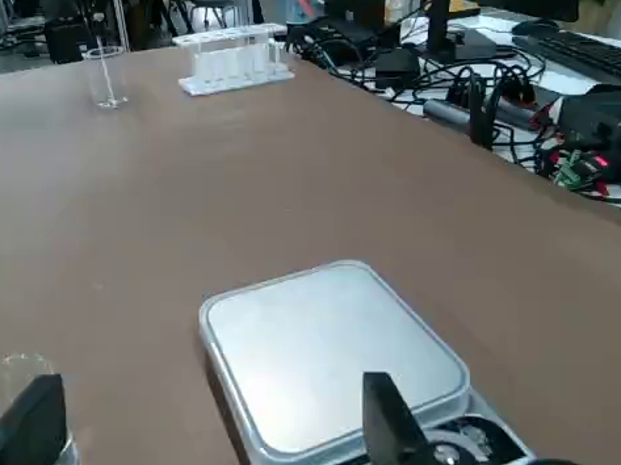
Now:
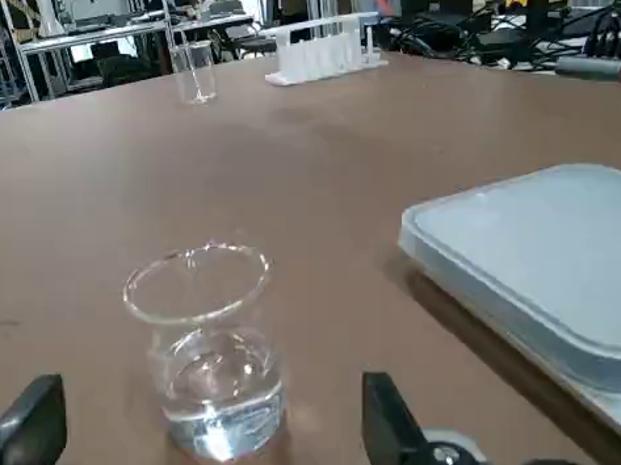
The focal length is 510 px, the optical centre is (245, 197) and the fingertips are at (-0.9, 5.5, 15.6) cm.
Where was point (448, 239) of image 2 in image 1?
[222, 335]
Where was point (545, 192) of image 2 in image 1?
[312, 291]
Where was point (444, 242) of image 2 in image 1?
[218, 338]
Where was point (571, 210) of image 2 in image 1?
[320, 314]
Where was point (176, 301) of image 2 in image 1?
out of view
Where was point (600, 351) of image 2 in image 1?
[266, 452]
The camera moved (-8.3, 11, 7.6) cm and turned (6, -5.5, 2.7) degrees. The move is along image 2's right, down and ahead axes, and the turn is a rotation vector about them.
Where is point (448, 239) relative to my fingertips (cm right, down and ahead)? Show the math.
Match in image 1: (222, 335)
Lens distortion: small
Without the rotation = (222, 335) rotated by (-6, 5.5, -2.7) degrees = (279, 394)
Shift in x = 279 - 448 = -169 px
Pixels from centre = 279 - 245 = 34 px
Depth = (focal length * move right - pixels from centre * move ahead) / shift = (510 * (-8.3) - 34 * 7.6) / (-169) = (-4233 - 258.4) / (-169) = -4491.4 / (-169) = 26.6 cm
Right of the camera = (x - centre x) * depth / focal length = (448 - 245) * 26.6 / 510 = 10.6 cm
Down from the camera = (y - centre y) * depth / focal length = (239 - 197) * 26.6 / 510 = 2.2 cm
Offset = (right, down, depth) - fingertips = (10.6, 2.2, 26.6) - (-0.9, 5.5, 15.6) = (11.5, -3.3, 11.0) cm
Would the fingertips close on that exact spot? no
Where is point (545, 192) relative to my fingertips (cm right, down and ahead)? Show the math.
Match in image 1: (312, 291)
Lens distortion: small
Without the rotation = (312, 291) rotated by (-6, 5.5, -2.7) degrees = (371, 345)
Shift in x = 371 - 545 = -174 px
Pixels from centre = 371 - 245 = 126 px
Depth = (focal length * move right - pixels from centre * move ahead) / shift = (510 * (-8.3) - 126 * 7.6) / (-174) = (-4233 - 957.6) / (-174) = -5190.6 / (-174) = 29.8 cm
Right of the camera ≈ 17.7 cm
Down from the camera ≈ -0.3 cm
Offset = (right, down, depth) - fingertips = (17.7, -0.3, 29.8) - (-0.9, 5.5, 15.6) = (18.6, -5.8, 14.2) cm
Would the fingertips close on that exact spot? no
